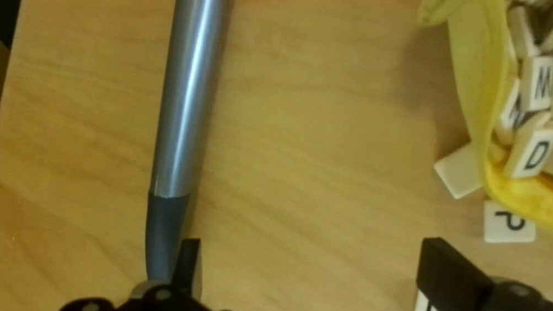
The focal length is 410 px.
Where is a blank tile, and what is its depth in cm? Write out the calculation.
Pixel: (456, 167)
Edge pixels: (451, 153), (473, 190)
Apparent size = √((473 - 451)² + (190 - 153)²) = 43 px
Actual size ≈ 1.8 cm
Distance = focal length × actual size / apparent size = 410 × 1.8 / 43 = 17.2 cm
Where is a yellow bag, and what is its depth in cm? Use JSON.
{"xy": [535, 198], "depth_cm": 14.5}
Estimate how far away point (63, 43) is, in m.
0.223
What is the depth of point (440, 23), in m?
0.169
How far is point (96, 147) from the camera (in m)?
0.232
